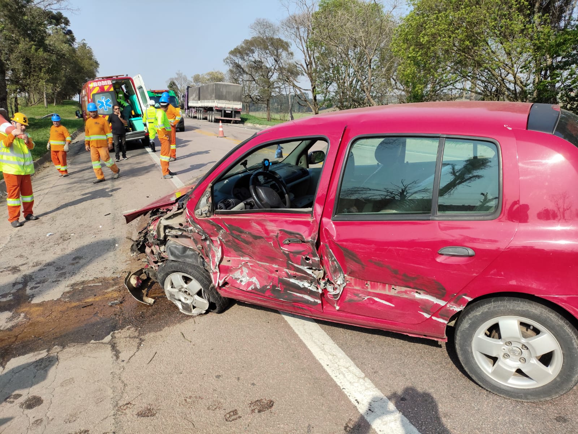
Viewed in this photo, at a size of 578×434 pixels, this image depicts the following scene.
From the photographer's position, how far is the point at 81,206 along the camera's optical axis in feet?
24.3

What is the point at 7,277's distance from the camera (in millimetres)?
4520

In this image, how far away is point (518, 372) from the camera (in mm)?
2367

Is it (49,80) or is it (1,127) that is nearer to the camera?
(1,127)

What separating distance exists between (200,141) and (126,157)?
4456mm

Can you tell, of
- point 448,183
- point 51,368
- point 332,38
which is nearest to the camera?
point 448,183

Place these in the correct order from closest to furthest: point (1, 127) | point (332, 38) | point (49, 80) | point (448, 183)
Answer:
point (448, 183)
point (1, 127)
point (332, 38)
point (49, 80)

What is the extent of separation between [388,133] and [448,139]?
14.8 inches

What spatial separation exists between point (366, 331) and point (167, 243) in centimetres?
195

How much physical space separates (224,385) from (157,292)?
1671 mm

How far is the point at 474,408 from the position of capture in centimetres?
234

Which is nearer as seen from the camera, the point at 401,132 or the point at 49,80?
the point at 401,132

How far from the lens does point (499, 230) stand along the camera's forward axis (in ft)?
6.95

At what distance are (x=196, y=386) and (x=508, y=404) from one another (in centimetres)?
207

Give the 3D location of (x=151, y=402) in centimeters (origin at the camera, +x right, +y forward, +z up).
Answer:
(-94, 256, -127)

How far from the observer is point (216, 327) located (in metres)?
3.34

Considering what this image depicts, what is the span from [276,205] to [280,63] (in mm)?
43447

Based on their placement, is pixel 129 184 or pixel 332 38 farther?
pixel 332 38

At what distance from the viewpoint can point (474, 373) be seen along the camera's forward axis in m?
2.43

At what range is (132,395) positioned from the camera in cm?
263

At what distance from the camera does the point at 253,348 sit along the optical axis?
304 cm

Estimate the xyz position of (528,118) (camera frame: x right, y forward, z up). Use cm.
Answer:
(147, 229, 60)

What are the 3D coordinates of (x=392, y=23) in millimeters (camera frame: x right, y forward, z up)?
(5547, 20156, 10413)
